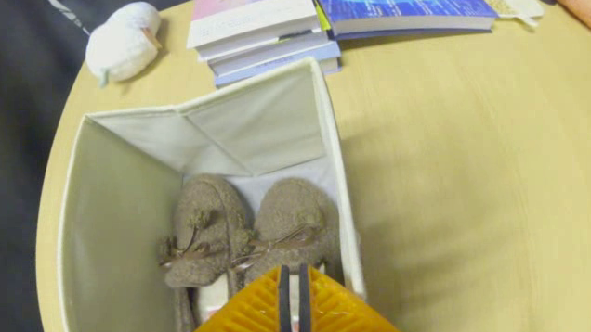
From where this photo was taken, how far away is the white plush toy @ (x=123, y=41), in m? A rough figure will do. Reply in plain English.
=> The white plush toy @ (x=123, y=41) is at a depth of 0.39 m.
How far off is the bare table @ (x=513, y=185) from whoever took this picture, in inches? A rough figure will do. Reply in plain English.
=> The bare table @ (x=513, y=185) lies at roughly 11 in from the camera.
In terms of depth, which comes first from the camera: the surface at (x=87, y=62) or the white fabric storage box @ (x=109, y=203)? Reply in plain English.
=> Of the surface at (x=87, y=62) and the white fabric storage box @ (x=109, y=203), the one in front from the camera's view is the white fabric storage box @ (x=109, y=203).
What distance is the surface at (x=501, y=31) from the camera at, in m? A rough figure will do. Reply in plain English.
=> Seen from the camera, the surface at (x=501, y=31) lies at a depth of 0.36 m.
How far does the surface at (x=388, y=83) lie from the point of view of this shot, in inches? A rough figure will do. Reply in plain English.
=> The surface at (x=388, y=83) lies at roughly 14 in from the camera.
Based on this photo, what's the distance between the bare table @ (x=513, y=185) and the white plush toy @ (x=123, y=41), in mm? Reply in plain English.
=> The estimated distance from the white plush toy @ (x=123, y=41) to the bare table @ (x=513, y=185) is 595 mm.
